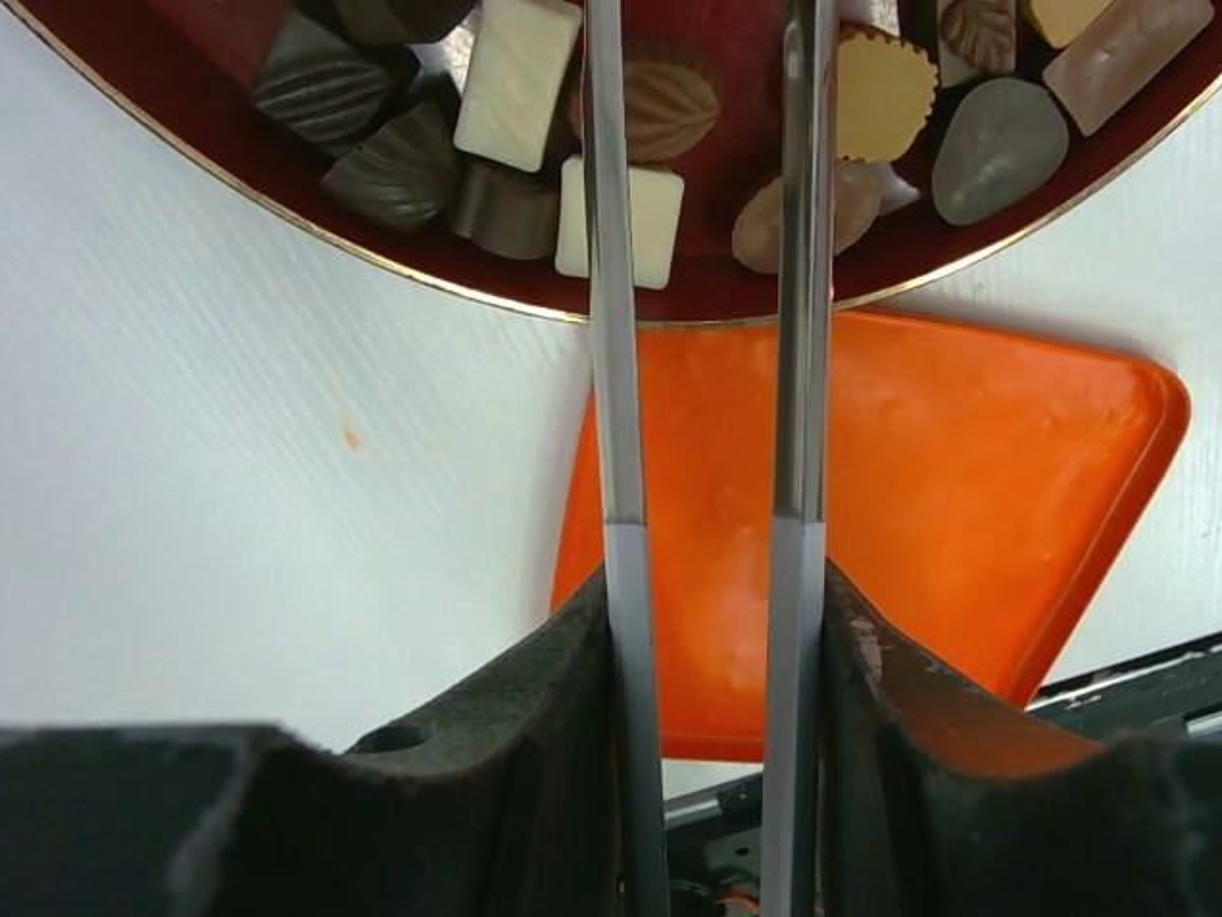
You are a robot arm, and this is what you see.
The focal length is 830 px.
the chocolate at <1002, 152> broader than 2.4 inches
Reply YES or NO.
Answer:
NO.
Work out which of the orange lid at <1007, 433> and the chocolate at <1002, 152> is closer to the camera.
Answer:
I'd say the chocolate.
